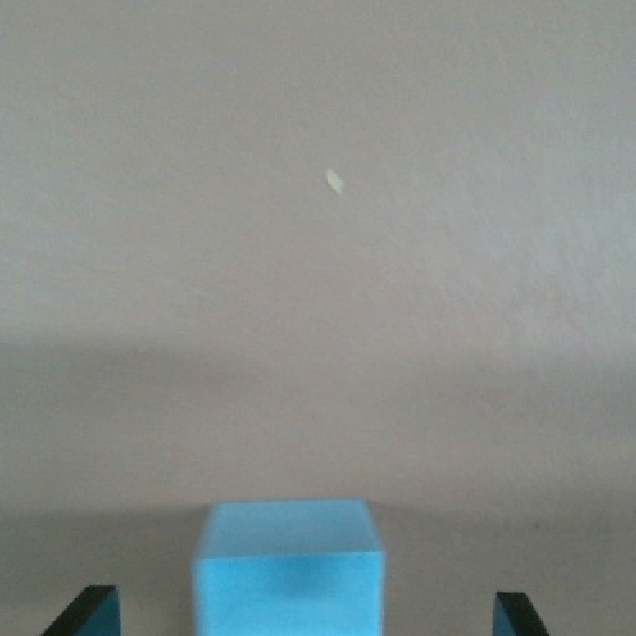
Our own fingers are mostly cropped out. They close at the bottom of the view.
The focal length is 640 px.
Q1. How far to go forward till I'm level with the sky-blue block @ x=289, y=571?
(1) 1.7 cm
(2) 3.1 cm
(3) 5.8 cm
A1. (2)

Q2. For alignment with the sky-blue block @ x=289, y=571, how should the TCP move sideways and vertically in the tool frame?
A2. left: 0.8 cm, up: 0.3 cm

